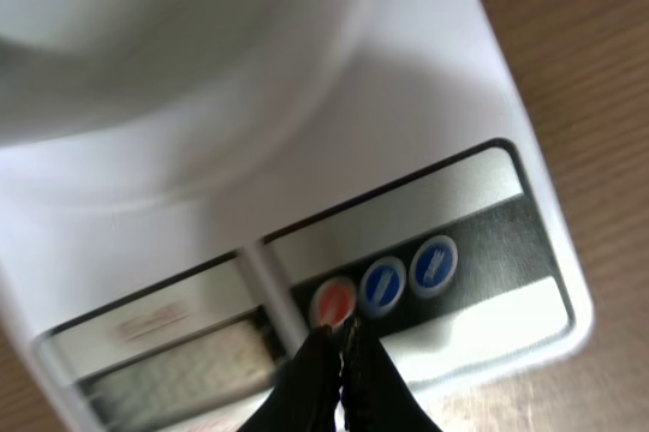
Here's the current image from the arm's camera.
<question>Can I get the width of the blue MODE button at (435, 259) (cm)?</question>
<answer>About 1.1 centimeters.</answer>
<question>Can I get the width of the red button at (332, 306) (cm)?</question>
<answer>About 1.1 centimeters.</answer>
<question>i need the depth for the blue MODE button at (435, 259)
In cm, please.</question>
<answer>The camera is 10.2 centimeters from the blue MODE button at (435, 259).</answer>
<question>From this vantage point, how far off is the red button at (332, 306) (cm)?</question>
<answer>That's 10.6 centimeters.</answer>
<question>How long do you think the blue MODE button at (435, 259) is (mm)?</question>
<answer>About 18 millimeters, I think.</answer>
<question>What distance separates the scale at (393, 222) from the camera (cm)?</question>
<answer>The camera is 10.1 centimeters from the scale at (393, 222).</answer>
